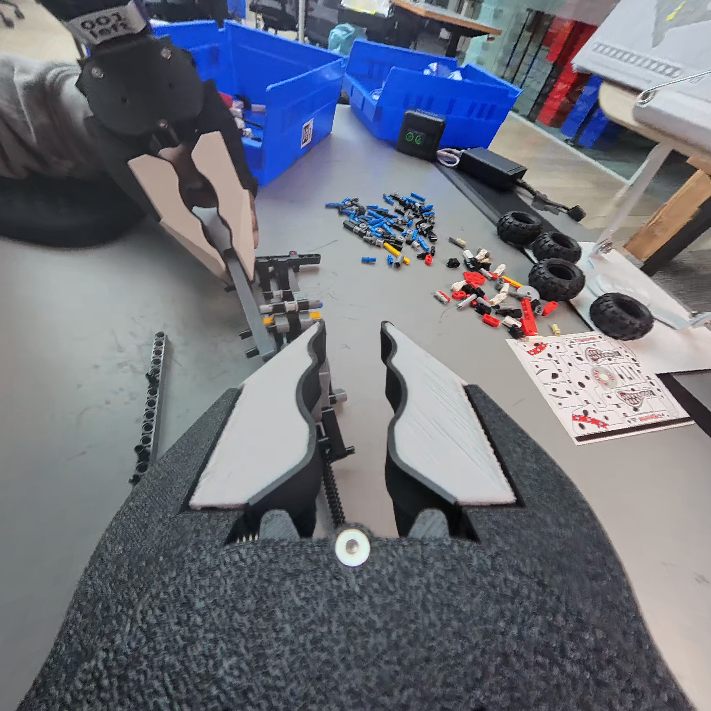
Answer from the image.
- Tell me the distance between the camera and the spot at pixel column 134, row 446. (in mm) Just the number.
= 176
- If I drew a straight line from the spot at pixel column 62, row 196 to the spot at pixel column 134, row 446, how long would it be? (in mm) Just the number.
= 257
- Camera-to-spot at pixel column 624, row 360 range? (in mm) Just the number.
= 294
- Depth-wise, which is further back, the spot at pixel column 534, row 213 or the spot at pixel column 62, row 196?
= spot at pixel column 534, row 213
- I need the depth offset of the spot at pixel column 665, row 560 relative to the spot at pixel column 22, row 658, please. (in mm) Just the number.
= 66
- Report the depth value at the spot at pixel column 477, row 334. (in mm) Just the number.
= 286
- How far from the spot at pixel column 22, row 658 is the spot at pixel column 534, row 213? (in mm) Just the number.
= 656
- Q: distance between the spot at pixel column 665, row 560 and the spot at pixel column 477, row 334? (in mm) Just the number.
= 195
